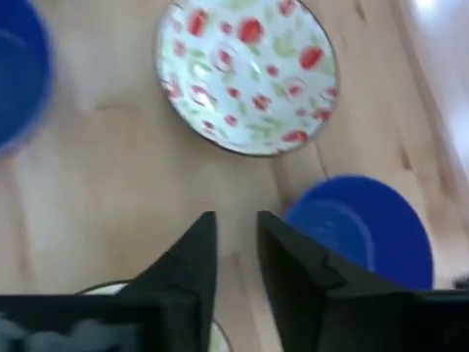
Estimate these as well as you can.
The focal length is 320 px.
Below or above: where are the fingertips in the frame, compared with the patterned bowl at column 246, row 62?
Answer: below
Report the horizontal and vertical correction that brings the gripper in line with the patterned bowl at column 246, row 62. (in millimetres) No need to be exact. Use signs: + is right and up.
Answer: +15, +52
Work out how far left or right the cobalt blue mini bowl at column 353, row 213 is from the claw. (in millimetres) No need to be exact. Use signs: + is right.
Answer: +100
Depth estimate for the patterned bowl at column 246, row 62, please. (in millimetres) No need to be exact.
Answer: 244
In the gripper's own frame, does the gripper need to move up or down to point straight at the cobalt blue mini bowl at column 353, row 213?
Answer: down
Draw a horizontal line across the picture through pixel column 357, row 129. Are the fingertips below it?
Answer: yes
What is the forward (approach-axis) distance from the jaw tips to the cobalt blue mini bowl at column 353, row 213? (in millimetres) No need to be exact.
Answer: 129
